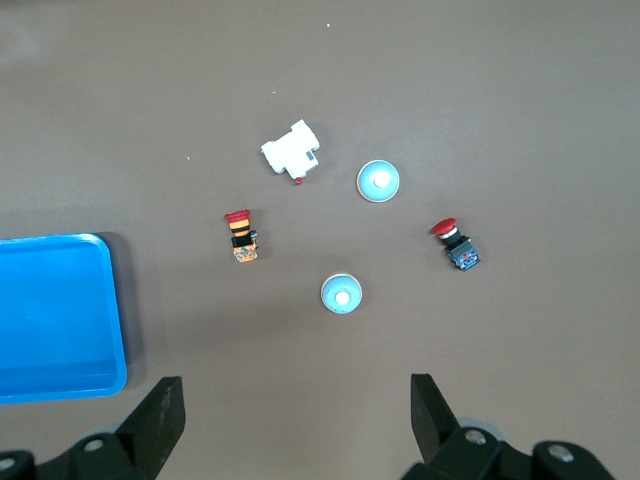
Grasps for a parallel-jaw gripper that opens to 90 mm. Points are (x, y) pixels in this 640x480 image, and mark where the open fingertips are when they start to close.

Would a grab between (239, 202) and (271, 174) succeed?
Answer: No

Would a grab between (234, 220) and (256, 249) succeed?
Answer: No

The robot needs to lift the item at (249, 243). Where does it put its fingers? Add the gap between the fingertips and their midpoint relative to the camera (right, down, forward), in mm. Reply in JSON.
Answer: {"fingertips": [[227, 238], [263, 231]], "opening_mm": 57, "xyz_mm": [-120, -10, 604]}

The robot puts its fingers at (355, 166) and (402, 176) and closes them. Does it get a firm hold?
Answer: Yes

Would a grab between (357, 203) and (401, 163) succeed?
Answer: Yes

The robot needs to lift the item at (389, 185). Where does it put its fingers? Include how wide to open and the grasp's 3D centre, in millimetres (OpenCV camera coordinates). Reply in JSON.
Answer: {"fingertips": [[368, 156], [387, 206]], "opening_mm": 80, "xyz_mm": [85, -91, 590]}

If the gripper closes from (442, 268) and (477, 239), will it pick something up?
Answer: Yes

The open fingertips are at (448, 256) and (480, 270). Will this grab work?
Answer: No

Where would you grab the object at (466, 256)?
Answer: [[438, 253], [471, 233]]

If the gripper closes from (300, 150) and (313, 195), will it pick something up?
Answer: No

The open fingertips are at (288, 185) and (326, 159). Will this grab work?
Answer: Yes

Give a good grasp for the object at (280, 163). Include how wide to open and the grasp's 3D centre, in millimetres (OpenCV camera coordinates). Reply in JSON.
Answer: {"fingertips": [[273, 174], [320, 137]], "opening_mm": 90, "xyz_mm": [-39, -130, 590]}

